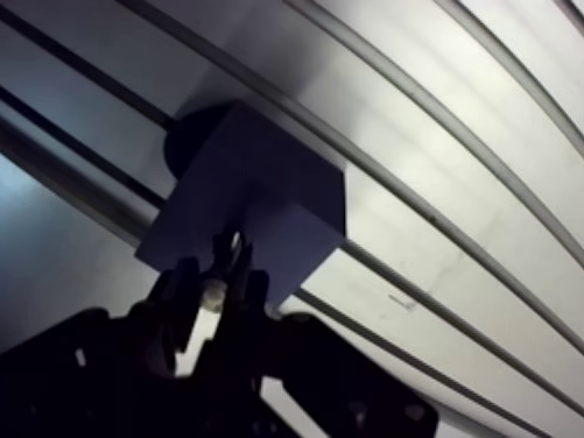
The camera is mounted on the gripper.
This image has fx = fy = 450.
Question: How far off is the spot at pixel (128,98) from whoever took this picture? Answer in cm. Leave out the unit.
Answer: 24.7

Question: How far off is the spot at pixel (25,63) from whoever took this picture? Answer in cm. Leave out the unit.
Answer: 23.3

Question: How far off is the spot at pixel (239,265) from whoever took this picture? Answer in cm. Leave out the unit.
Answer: 17.2

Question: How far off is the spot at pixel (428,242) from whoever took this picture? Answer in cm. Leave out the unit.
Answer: 27.3

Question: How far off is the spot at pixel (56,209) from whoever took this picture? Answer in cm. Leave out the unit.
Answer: 27.0

